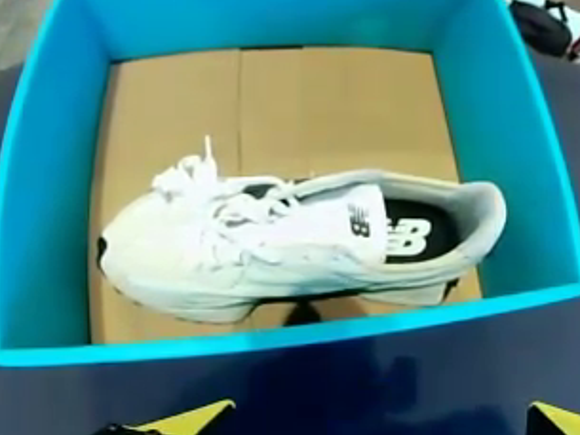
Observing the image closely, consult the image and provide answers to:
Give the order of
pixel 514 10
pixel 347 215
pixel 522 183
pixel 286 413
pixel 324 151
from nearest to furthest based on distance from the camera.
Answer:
pixel 347 215
pixel 522 183
pixel 286 413
pixel 324 151
pixel 514 10

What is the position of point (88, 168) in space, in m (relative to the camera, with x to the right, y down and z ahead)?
(-0.190, -0.049, 0.339)

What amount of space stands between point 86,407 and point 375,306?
0.272 metres

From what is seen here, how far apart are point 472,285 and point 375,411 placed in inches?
5.89

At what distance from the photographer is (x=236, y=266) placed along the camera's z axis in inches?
9.70

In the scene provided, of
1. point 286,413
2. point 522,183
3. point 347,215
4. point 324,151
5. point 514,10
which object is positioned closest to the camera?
point 347,215

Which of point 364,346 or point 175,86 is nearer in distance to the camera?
point 364,346

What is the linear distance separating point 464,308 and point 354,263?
68 millimetres

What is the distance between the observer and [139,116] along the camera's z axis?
366 mm

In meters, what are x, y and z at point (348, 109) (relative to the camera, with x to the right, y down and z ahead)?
(0.054, -0.107, 0.382)

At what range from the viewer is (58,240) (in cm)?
27.3

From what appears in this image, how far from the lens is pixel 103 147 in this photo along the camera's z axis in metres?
0.356

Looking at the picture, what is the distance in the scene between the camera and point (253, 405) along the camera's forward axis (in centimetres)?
30.0

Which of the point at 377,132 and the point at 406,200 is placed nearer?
the point at 406,200

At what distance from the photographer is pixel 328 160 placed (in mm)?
364

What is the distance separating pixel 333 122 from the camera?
377 millimetres

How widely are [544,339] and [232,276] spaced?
1.009 ft

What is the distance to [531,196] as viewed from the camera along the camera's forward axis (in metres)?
0.261

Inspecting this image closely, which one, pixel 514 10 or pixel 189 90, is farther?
pixel 514 10

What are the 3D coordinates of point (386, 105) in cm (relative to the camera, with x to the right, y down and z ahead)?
(9.4, -11.5, 38.8)

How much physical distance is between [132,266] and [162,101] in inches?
7.15

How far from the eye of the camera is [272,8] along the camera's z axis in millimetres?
344

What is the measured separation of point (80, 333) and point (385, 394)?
262 mm
